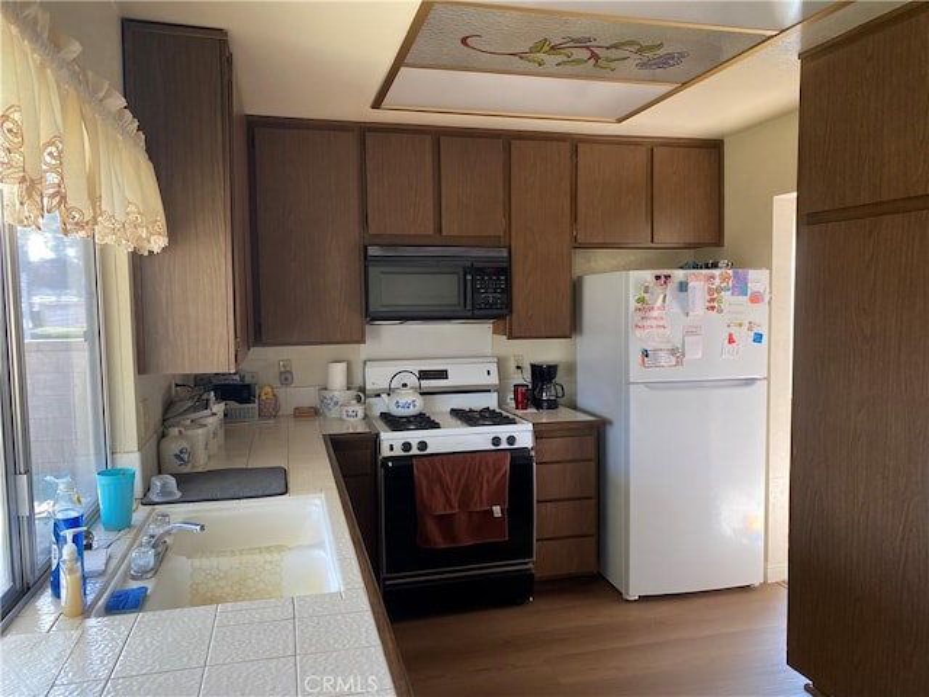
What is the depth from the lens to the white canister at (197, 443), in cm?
237.9
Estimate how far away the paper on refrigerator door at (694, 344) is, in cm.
312.3
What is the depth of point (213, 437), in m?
2.574
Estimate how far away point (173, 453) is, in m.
2.303
